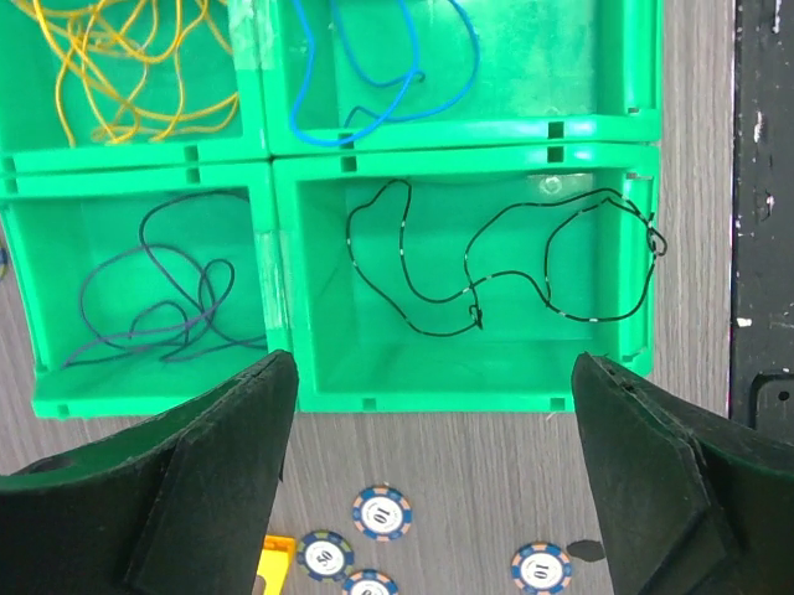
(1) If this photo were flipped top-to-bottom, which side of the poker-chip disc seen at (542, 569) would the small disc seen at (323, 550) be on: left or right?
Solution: Left
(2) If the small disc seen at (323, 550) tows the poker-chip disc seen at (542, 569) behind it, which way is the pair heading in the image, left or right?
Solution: Left
